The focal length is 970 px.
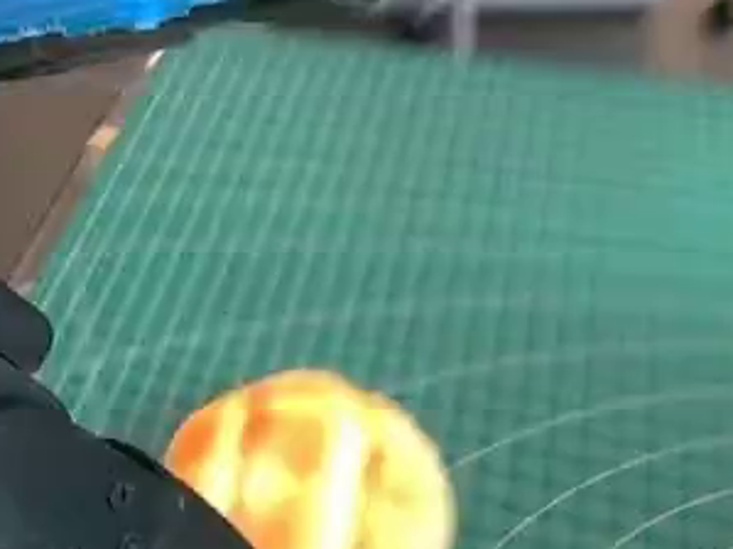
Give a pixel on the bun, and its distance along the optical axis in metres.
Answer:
(317, 506), 0.239 metres

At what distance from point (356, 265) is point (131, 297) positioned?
0.081 metres

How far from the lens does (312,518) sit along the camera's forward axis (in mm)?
238

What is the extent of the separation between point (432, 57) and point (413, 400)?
0.558ft

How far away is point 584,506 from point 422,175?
0.137 meters

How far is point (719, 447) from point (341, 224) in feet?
0.467

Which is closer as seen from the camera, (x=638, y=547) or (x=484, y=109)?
(x=638, y=547)

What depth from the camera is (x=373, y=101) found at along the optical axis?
0.399 meters

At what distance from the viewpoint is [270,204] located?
1.194ft

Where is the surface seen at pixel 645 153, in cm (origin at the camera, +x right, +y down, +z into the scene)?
(10.6, -4.7, 38.2)

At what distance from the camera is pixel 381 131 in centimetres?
38.9

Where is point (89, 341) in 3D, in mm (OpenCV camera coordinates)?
(-95, 23, 324)

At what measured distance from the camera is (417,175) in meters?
0.374

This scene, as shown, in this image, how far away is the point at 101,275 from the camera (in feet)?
1.120

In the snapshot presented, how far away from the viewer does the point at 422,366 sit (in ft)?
1.055

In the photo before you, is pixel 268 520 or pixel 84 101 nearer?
pixel 268 520

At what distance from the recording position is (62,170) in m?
0.375
